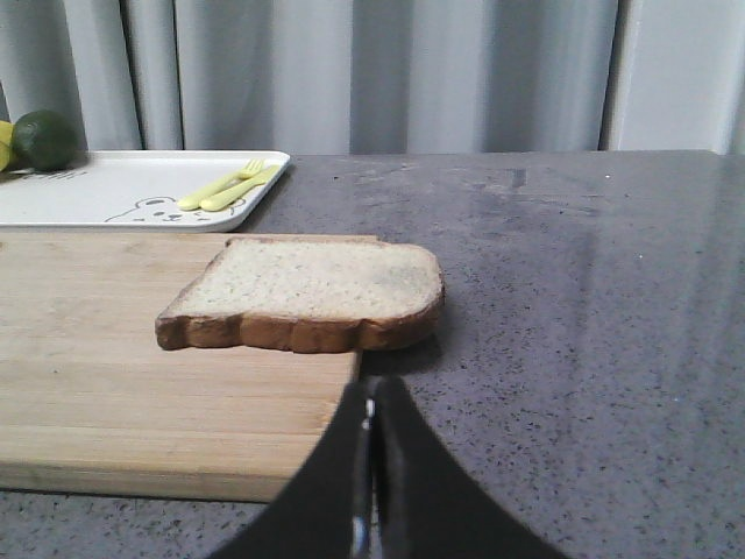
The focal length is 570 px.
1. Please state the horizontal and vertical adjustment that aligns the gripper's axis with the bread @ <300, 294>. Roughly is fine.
Left: 40 mm, down: 48 mm
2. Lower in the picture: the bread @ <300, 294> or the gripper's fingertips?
The gripper's fingertips
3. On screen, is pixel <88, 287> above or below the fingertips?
Above
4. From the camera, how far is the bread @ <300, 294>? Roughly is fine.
301 mm
